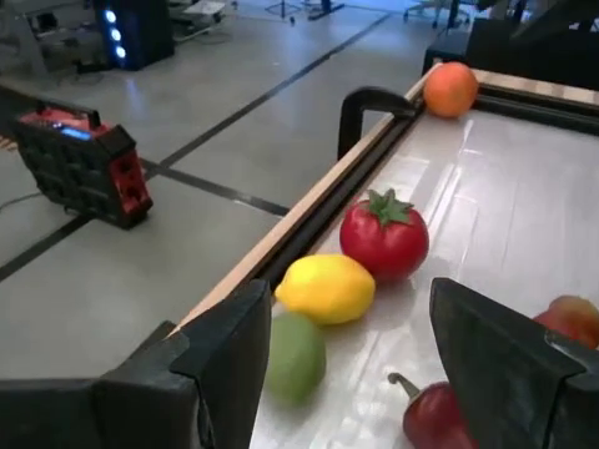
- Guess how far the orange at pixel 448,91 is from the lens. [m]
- 0.54m
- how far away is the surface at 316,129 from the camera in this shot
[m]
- 2.38m
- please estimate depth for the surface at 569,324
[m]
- 0.26m
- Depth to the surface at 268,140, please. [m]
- 2.27m
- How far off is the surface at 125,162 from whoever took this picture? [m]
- 1.54m
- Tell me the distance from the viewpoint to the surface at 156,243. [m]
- 1.62m
